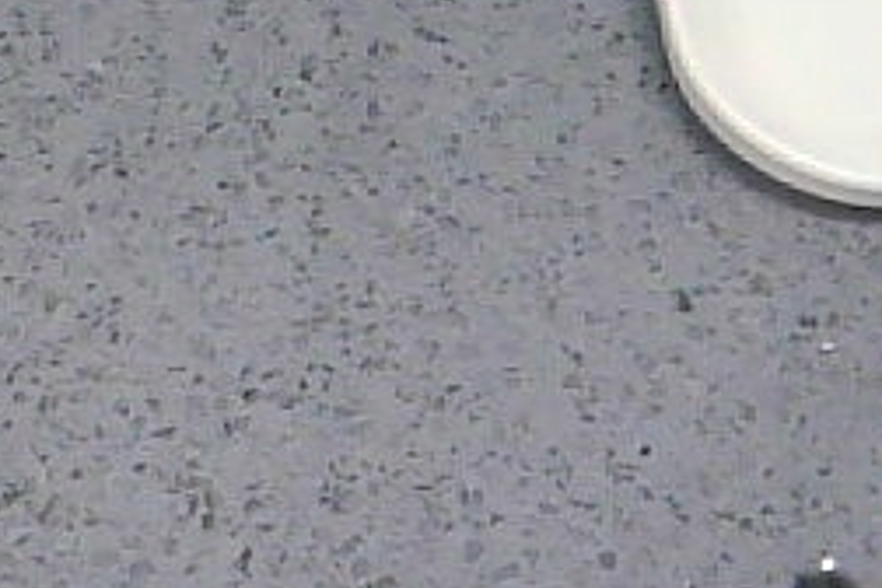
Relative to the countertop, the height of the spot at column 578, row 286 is 0 centimetres.
